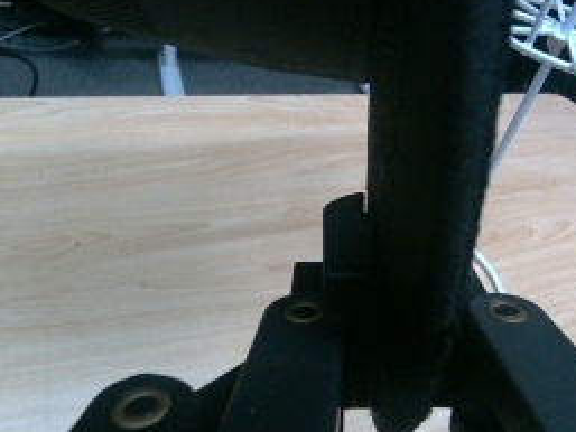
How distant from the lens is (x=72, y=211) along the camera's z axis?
37.5 cm

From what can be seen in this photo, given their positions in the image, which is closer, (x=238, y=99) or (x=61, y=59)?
(x=238, y=99)

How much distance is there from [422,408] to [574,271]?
404mm

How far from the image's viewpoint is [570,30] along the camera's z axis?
232 mm

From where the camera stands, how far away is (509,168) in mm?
513

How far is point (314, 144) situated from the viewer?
0.492 m

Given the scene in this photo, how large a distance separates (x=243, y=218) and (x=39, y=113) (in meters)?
0.220

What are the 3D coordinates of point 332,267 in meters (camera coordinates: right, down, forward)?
(0.008, 0.009, 0.080)

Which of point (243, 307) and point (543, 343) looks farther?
point (243, 307)

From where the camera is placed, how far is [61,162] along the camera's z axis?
0.415m

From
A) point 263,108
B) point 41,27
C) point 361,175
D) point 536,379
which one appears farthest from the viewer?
point 41,27

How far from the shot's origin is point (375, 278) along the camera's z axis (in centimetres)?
7.8

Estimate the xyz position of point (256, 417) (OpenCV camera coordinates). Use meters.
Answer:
(-0.003, 0.023, 0.055)

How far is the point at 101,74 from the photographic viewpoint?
163.8 centimetres

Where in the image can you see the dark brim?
(429, 151)

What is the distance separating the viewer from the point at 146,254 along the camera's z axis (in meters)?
0.354

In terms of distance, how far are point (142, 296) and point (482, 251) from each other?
276 mm

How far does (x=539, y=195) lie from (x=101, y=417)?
1.686 ft
